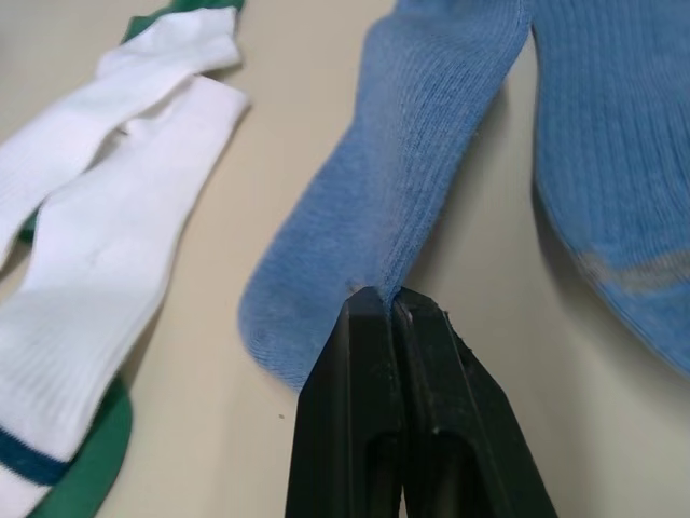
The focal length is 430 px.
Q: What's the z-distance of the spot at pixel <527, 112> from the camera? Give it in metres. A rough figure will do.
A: 0.14 m
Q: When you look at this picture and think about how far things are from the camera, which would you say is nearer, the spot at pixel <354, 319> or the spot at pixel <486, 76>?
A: The spot at pixel <354, 319>
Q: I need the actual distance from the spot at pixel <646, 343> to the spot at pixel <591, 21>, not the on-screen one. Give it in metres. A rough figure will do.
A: 0.11 m
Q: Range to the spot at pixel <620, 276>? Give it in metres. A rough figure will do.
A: 0.10 m
